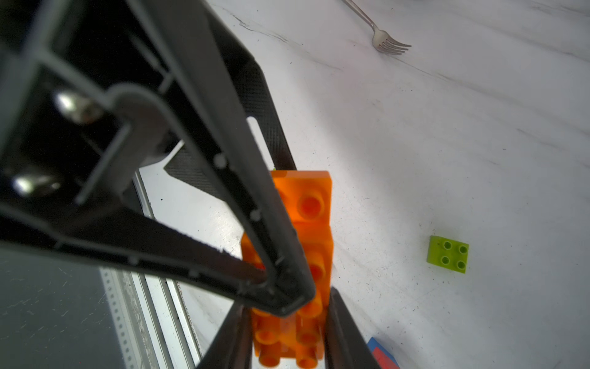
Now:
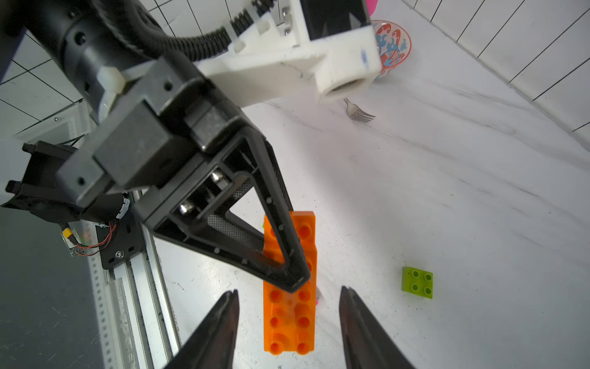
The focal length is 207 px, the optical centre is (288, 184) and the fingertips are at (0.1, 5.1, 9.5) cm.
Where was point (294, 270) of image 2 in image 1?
[286, 285]
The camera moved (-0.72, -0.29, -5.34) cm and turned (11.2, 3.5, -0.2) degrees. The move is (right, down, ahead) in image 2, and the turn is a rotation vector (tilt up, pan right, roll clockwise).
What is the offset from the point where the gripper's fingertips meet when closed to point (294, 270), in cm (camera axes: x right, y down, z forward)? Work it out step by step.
Match in image 1: (286, 285)
Lens distortion: small
Without the rotation = (286, 285) rotated by (-11.2, -3.5, 0.2) degrees = (272, 342)
Shift in y = 342 - 270 = 72 px
Pixels from centre = 342 - 184 = 158 px
Depth = (focal length × move down - pixels from centre × move ahead) / shift = (207 × (-0.29) - 158 × (-5.34)) / 72 = (-60.03 - (-843.72)) / 72 = 783.69 / 72 = 10.9 cm
Right of the camera ≈ 0.3 cm
Down from the camera ≈ 4.3 cm
From the fingertips = (right, down, depth) - fingertips = (0.3, 4.3, 10.9) - (0.1, 5.1, 9.5) = (0.2, -0.8, 1.4) cm
Is that point where the fingertips would close? no
